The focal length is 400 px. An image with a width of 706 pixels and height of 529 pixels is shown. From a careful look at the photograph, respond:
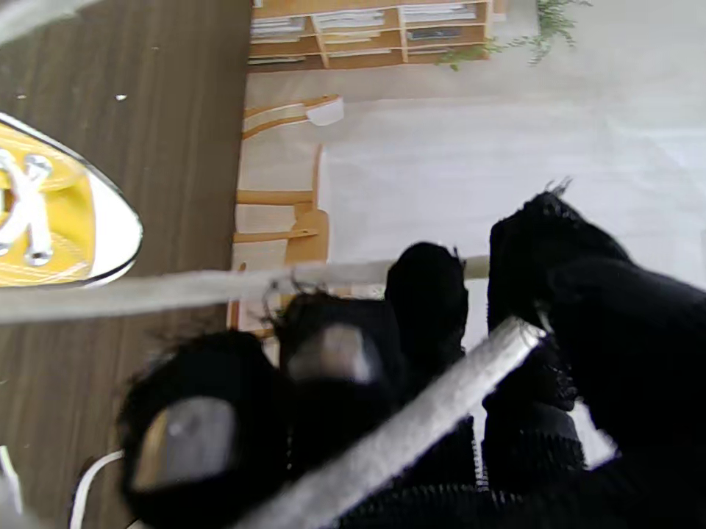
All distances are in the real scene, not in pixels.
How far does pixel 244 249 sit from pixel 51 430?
264 millimetres

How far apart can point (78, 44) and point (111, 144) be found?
2.52 inches

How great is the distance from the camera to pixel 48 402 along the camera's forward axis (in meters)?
0.26

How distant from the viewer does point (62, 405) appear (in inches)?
10.42

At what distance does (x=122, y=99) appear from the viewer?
321 mm

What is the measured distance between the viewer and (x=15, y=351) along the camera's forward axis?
23.6 centimetres

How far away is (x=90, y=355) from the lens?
288 mm

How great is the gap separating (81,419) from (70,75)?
0.22 metres

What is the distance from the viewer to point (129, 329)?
0.32 m

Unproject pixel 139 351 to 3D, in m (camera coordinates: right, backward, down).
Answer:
(-0.168, -0.332, 0.069)

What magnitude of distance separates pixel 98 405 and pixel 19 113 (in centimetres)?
18.8

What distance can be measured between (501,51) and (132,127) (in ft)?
1.52

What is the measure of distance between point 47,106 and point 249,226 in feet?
0.84

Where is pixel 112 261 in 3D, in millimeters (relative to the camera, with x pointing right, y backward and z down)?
(-132, -233, -1)

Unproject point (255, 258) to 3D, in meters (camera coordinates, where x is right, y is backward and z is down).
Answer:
(-0.111, -0.478, -0.007)

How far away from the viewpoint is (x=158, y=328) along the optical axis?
0.35 m

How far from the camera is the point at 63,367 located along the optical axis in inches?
10.51

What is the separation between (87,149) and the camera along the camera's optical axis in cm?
28.1
